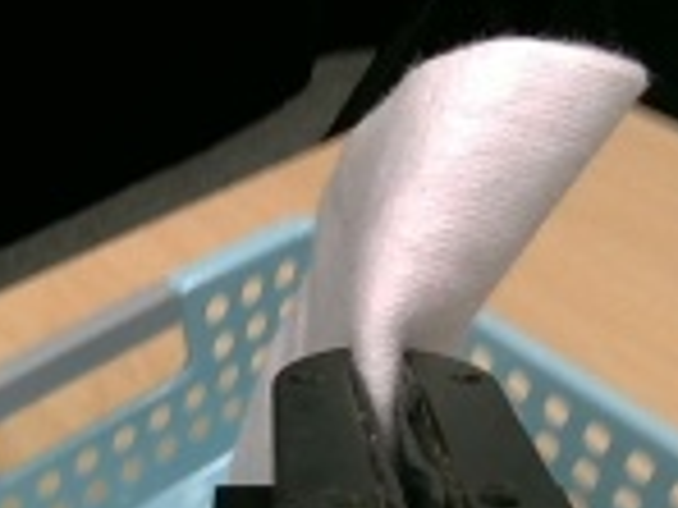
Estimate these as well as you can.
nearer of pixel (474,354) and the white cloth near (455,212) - the white cloth near (455,212)
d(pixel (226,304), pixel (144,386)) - 89 mm
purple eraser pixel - no purple eraser visible
